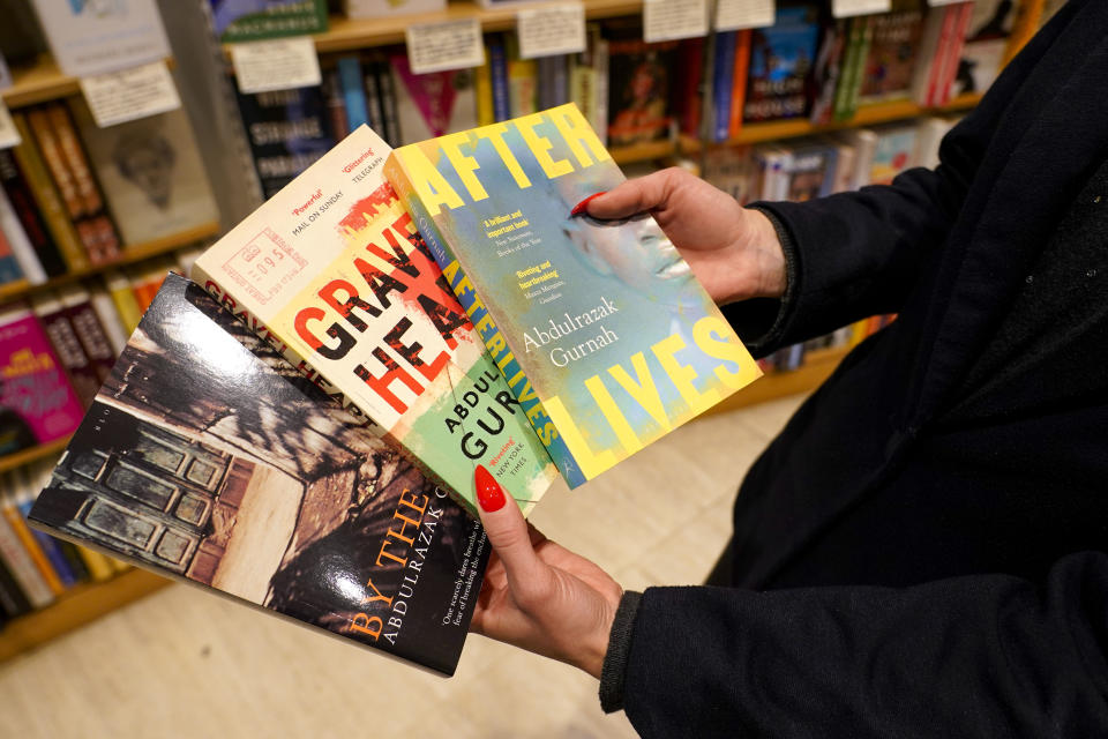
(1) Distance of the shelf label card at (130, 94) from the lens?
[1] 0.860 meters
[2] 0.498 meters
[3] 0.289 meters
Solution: [1] 0.860 meters
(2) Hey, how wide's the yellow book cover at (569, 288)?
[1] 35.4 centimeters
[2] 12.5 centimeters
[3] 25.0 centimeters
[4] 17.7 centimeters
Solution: [2] 12.5 centimeters
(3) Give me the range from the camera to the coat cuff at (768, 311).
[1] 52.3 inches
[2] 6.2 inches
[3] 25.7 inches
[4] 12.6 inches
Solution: [3] 25.7 inches
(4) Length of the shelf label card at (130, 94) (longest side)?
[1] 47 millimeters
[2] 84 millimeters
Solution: [2] 84 millimeters
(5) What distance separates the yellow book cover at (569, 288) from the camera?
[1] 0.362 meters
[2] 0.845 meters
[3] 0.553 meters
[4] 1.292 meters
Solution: [3] 0.553 meters
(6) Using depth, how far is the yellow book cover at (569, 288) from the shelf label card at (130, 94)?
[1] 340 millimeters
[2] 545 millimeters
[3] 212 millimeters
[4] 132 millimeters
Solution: [2] 545 millimeters
